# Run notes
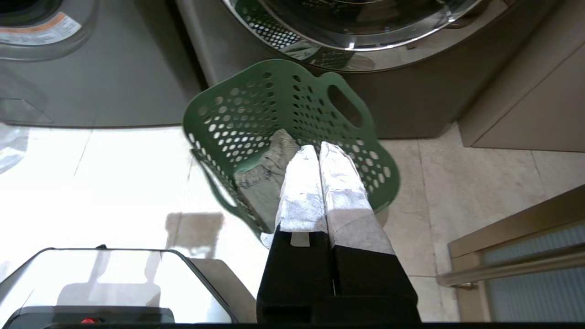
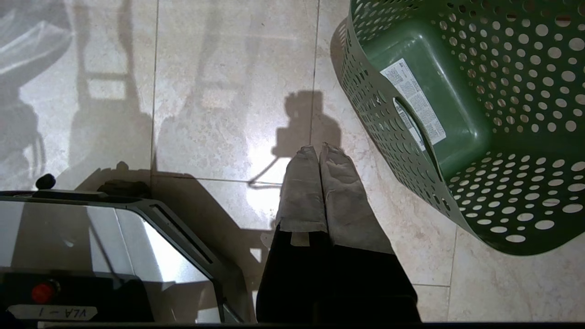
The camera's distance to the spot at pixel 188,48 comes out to 0.616 m.
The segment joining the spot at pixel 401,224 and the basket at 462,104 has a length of 0.284 m.
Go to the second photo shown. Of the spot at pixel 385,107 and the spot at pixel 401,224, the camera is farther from the spot at pixel 401,224.
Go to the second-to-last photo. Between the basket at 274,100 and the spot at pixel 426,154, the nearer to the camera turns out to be the basket at 274,100.
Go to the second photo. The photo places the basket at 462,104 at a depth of 0.610 m.
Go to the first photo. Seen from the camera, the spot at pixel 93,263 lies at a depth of 0.511 m.
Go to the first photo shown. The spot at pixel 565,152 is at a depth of 0.892 m.
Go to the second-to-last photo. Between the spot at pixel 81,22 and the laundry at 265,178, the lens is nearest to the spot at pixel 81,22.
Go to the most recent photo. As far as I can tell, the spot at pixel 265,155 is 0.632 m from the camera.
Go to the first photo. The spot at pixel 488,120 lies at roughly 0.782 m from the camera.
